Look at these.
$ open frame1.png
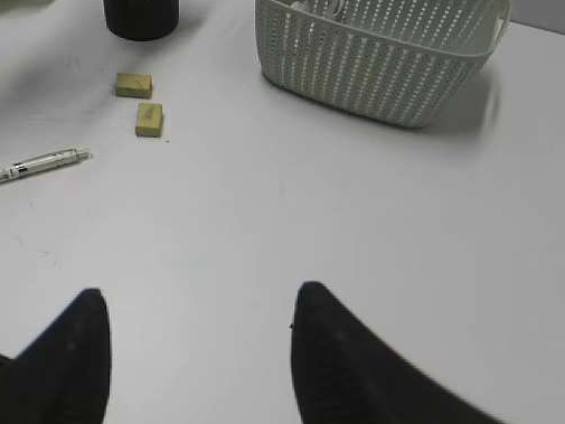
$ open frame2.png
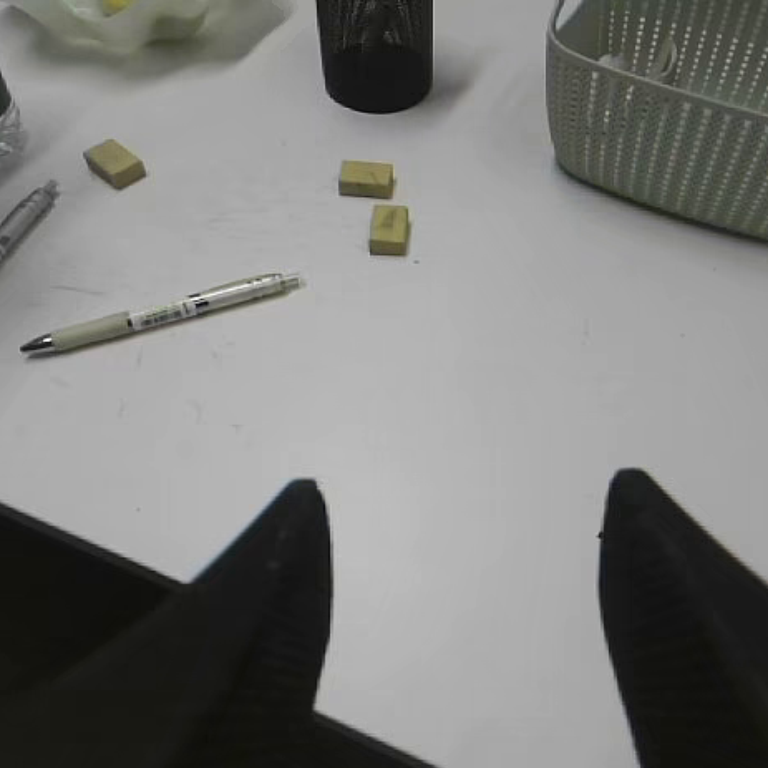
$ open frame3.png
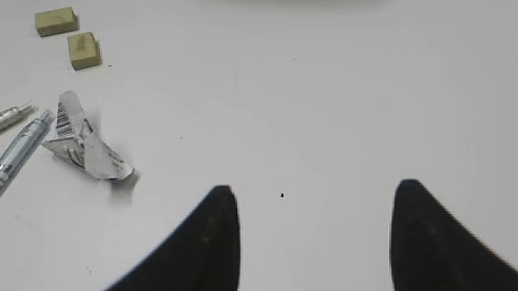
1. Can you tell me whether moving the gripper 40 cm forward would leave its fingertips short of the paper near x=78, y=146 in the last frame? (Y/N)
N
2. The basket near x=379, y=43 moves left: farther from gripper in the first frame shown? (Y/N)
N
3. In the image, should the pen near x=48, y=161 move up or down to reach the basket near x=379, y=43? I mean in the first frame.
Up
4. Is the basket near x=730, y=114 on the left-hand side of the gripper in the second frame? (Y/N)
N
